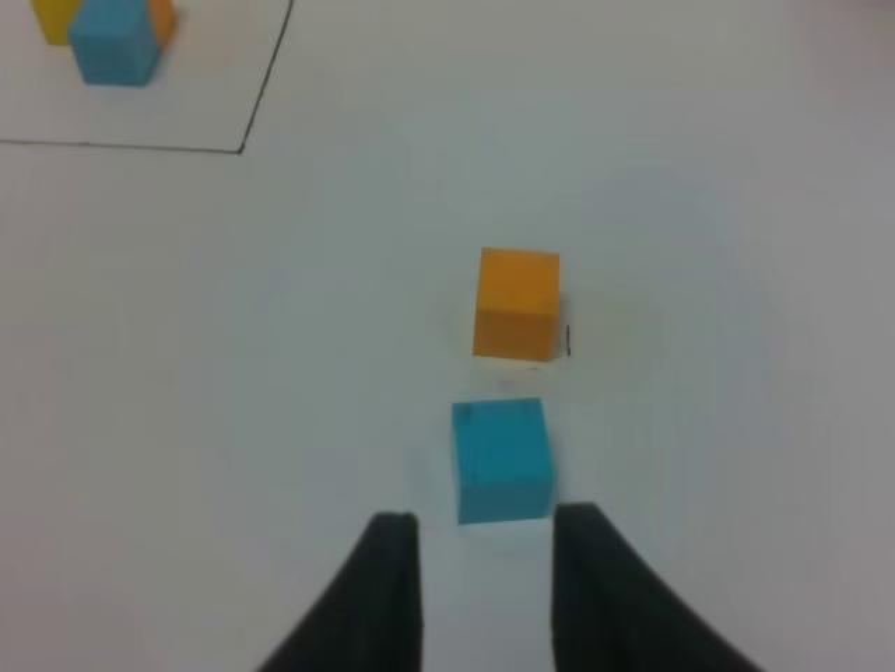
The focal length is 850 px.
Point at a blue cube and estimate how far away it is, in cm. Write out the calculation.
Location: (502, 459)
Edges: (501, 401), (507, 520)
Size in pixels = √((507 − 501)² + (520 − 401)²) = 119 px
Actual size ≈ 5.2 cm
Distance from the camera = focal length × actual size ÷ size in pixels = 850 × 5.2 ÷ 119 = 37.1 cm
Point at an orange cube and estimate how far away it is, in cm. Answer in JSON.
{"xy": [519, 301], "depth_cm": 40.5}
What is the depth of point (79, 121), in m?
0.535
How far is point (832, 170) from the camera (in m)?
0.535
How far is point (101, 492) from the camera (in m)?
0.379
